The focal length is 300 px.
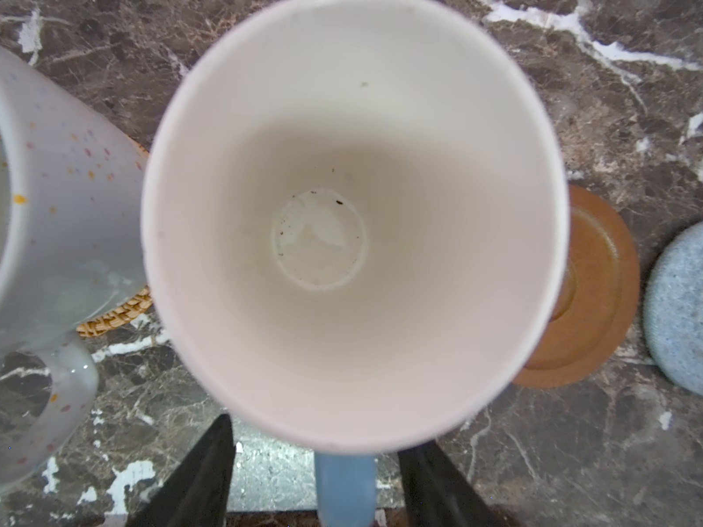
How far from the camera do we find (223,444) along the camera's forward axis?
0.257ft

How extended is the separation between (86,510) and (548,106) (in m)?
0.35

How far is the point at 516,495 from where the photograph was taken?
7.80 inches

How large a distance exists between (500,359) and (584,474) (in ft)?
0.69

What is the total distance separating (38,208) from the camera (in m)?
0.06

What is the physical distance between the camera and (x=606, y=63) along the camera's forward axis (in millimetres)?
194

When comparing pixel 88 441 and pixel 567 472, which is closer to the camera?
pixel 88 441

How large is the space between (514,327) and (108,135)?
127mm

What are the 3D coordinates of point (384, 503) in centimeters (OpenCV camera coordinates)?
(1.9, 13.6, 18.3)

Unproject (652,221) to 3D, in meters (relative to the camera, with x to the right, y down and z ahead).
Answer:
(0.180, -0.024, 0.205)

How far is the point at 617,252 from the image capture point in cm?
18.8

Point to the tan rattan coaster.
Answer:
[117, 314]

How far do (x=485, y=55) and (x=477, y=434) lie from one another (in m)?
0.19

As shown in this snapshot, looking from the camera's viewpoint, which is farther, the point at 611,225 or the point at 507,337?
the point at 611,225

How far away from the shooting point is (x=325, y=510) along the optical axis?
70mm

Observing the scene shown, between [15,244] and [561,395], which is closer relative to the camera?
[15,244]

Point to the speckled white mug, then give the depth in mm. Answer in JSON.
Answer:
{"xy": [54, 205], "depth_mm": 63}

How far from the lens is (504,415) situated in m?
0.19

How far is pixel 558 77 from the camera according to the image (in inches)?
7.43
